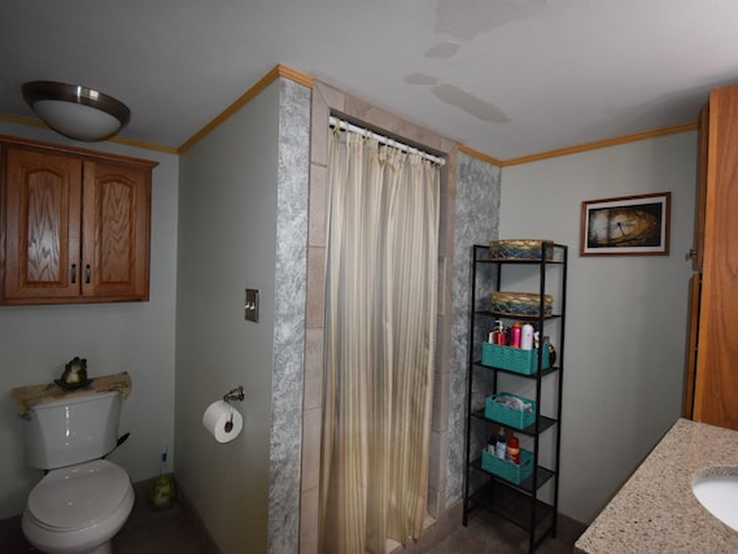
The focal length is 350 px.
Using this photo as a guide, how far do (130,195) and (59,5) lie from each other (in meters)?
1.18

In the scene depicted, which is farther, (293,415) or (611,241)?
(611,241)

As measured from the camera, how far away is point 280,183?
1.38 metres

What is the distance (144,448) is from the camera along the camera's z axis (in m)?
2.35

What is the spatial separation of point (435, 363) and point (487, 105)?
143 cm

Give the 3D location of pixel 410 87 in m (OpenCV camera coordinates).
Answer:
(0.18, -0.82, 1.52)

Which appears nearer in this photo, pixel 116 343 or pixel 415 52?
pixel 415 52

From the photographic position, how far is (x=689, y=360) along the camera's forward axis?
59.7 inches

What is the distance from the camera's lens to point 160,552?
6.38ft

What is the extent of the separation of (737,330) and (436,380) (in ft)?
4.32

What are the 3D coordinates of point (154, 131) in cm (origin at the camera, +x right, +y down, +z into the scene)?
(-128, -87, 205)

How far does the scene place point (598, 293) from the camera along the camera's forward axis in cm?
216

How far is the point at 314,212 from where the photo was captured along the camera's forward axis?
1474mm

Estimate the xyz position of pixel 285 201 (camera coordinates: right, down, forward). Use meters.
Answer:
(-0.33, -0.30, 1.40)

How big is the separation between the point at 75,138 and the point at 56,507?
1.74 m

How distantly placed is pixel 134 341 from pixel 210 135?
4.73 feet

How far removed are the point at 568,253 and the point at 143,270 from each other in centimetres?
270

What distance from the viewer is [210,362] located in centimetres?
193

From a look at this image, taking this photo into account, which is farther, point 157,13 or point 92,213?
point 92,213

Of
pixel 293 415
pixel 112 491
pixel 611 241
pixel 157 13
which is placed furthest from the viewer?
pixel 611 241

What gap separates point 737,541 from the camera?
0.77m

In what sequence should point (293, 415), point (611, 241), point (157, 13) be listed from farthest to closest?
point (611, 241), point (293, 415), point (157, 13)

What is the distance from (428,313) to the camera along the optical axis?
6.66ft
